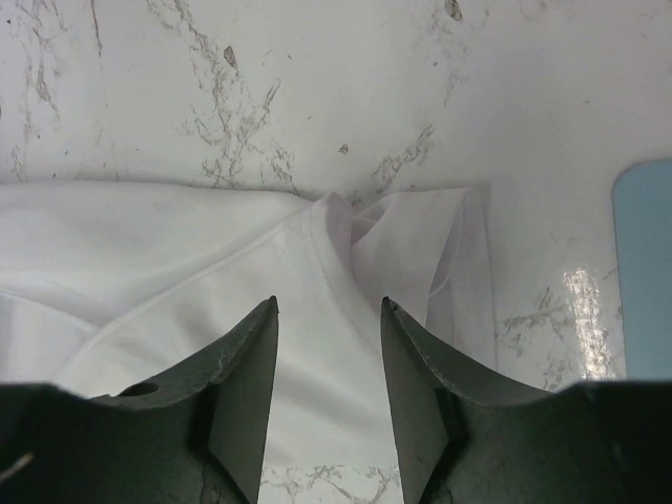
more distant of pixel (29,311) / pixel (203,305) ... pixel (29,311)
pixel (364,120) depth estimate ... 20.6 cm
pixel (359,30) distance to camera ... 20.5 cm
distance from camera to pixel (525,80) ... 17.4 cm
